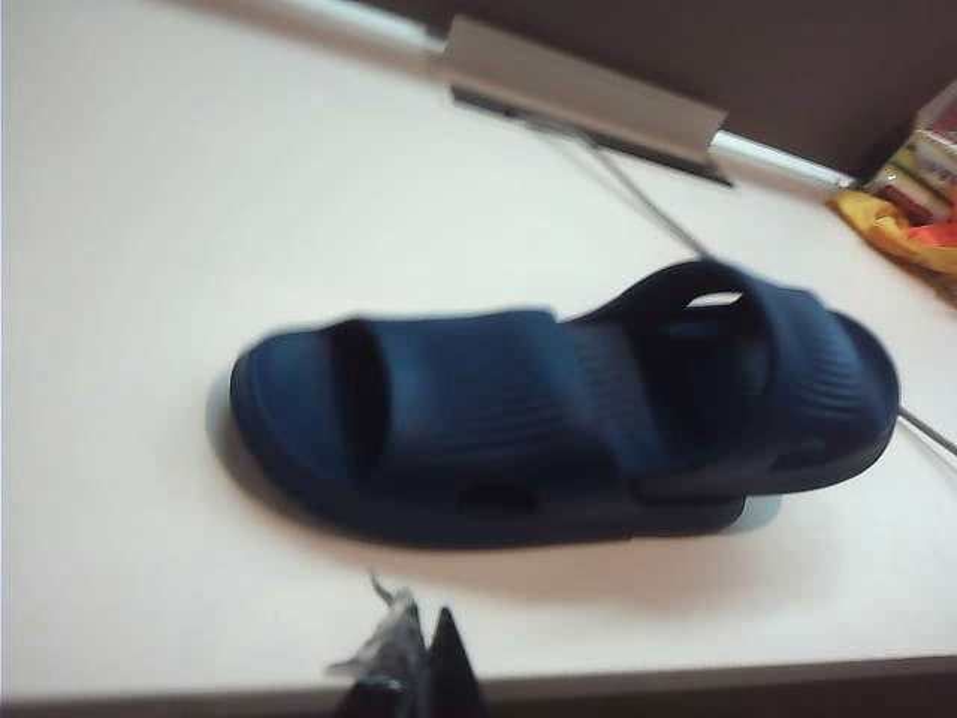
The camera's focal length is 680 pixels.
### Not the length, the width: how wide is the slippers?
110 millimetres.

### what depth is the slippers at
289 millimetres.

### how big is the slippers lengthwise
313 millimetres.

